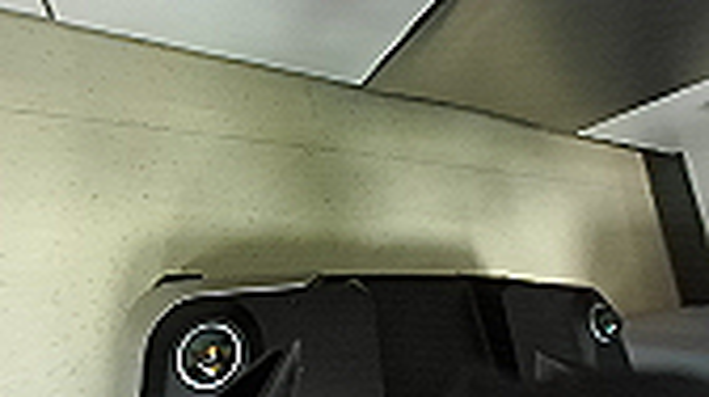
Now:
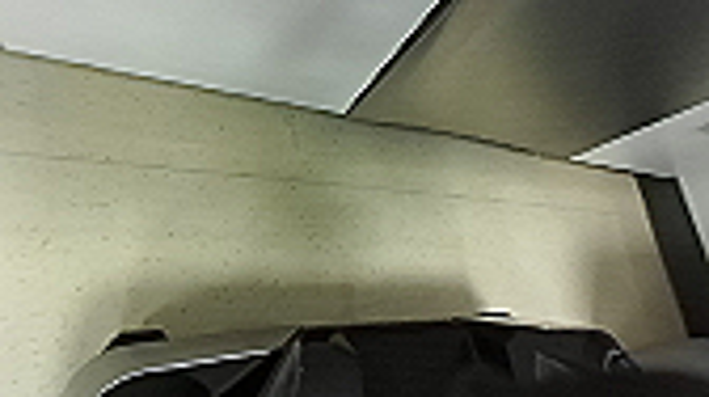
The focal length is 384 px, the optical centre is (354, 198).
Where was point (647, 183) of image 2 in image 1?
[651, 158]
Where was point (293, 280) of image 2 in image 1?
[311, 239]
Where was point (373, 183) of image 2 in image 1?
[386, 152]
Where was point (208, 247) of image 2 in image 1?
[236, 206]
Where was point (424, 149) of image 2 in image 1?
[435, 121]
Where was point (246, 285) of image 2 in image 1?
[270, 241]
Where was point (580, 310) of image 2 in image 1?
[576, 276]
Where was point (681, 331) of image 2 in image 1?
[675, 300]
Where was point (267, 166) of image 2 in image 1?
[288, 134]
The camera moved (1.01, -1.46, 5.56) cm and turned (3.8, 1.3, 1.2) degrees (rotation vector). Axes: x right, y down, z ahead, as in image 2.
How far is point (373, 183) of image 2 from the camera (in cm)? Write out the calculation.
Match in image 1: (386, 152)
Lens distortion: small
Corrected for the turn = (386, 152) rotated by (-3.8, -1.3, -1.2) degrees = (376, 177)
Disparity in y = 177 - 183 = -6 px, too small to triangulate
Depth by eye: about 78.6 cm
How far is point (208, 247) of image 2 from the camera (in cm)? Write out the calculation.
Match in image 1: (236, 206)
Lens distortion: small
Corrected for the turn = (236, 206) rotated by (-3.8, -1.3, -1.2) degrees = (226, 234)
Disparity in x = 226 - 208 = 18 px
Pixels from centre = 226 - 354 = -128 px
Depth = (focal length * move right - pixels from centre * move ahead) / disparity = (384 * 1.01 - (-128) * 5.56) / 18 = (387.84 - (-711.68)) / 18 = 1099.52 / 18 = 61.1 cm
